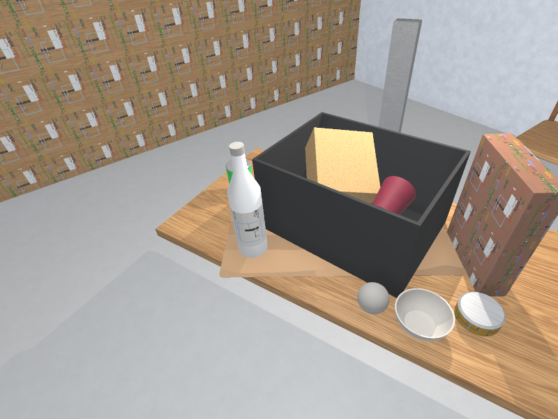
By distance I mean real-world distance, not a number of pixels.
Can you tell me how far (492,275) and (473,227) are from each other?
0.362 ft

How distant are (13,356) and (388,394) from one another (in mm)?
1662

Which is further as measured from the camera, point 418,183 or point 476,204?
point 418,183

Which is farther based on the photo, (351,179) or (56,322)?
(56,322)

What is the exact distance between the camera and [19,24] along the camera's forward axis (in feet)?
6.639

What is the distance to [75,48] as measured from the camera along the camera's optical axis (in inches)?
88.19

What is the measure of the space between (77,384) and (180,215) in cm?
100.8

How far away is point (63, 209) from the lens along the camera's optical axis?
2.339 meters

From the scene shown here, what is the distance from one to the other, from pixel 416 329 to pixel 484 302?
148 mm

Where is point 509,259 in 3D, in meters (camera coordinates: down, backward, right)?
(0.096, -0.639, 0.443)

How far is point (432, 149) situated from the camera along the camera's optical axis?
0.801m

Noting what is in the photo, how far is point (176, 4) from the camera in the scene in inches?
96.30

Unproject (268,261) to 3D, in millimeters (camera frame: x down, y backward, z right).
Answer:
(130, -830, -25)

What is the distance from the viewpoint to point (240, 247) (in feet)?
2.748

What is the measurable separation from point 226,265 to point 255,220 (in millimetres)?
151

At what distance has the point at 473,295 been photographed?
0.681 m

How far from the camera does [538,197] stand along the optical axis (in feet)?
1.772

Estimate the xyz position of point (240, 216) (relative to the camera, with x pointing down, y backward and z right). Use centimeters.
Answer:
(1.5, -75.3, -8.6)

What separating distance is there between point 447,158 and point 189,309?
4.455 feet

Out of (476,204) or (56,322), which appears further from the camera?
(56,322)

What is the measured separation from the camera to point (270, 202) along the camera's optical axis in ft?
2.743

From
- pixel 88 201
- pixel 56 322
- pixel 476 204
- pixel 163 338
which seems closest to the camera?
pixel 476 204

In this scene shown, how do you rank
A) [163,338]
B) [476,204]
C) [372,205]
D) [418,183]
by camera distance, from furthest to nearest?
1. [163,338]
2. [418,183]
3. [476,204]
4. [372,205]
